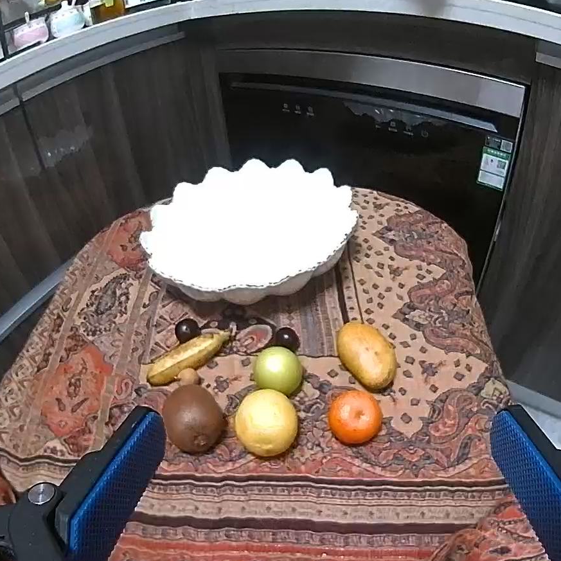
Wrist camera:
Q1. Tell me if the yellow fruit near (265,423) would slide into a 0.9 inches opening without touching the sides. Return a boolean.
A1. false

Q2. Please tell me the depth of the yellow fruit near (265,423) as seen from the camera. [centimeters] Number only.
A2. 31.2

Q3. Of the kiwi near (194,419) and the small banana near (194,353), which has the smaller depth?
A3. kiwi

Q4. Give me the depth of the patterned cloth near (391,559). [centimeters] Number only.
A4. 26.4

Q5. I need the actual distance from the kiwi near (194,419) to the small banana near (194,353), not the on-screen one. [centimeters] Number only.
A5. 9.7

